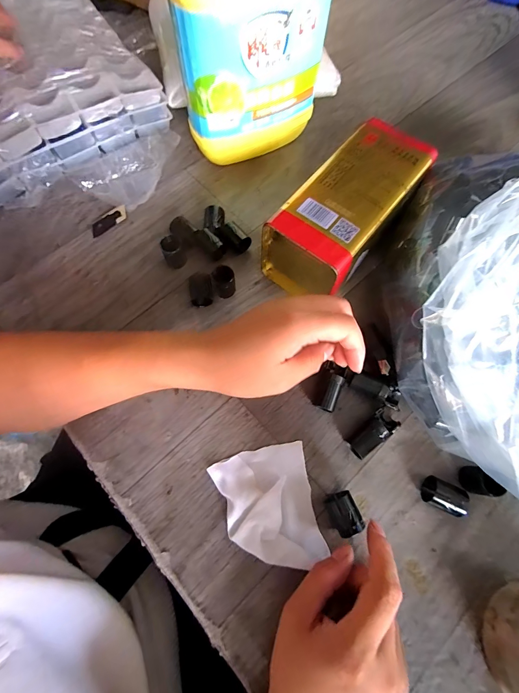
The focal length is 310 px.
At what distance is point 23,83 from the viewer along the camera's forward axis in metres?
0.327

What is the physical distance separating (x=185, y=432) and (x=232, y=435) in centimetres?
4.3

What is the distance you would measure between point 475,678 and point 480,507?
118mm

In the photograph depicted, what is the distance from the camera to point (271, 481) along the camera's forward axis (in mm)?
267

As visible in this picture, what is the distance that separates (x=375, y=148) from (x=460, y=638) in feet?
1.360

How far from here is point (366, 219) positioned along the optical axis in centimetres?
26.6

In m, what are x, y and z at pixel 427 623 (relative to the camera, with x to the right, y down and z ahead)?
(0.130, 0.214, 0.241)

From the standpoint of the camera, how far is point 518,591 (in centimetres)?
24.0

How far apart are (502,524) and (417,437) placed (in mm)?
94

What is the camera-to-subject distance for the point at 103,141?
14.19 inches

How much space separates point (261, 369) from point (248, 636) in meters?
0.205

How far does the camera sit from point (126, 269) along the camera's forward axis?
0.335 m

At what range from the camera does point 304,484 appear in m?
0.270

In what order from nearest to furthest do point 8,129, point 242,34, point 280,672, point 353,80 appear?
point 280,672, point 242,34, point 8,129, point 353,80

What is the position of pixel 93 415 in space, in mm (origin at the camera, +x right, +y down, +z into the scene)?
(-153, 64, 287)

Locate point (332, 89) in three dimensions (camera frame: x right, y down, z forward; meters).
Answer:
(0.091, -0.319, 0.387)

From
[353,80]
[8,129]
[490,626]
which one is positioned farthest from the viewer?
[353,80]

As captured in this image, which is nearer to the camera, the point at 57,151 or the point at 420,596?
the point at 420,596

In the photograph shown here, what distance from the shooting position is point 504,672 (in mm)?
216

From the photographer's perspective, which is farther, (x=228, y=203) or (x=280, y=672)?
(x=228, y=203)

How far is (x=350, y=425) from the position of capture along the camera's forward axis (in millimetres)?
289

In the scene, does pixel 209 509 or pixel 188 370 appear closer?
pixel 188 370

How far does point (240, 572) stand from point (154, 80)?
0.502 meters
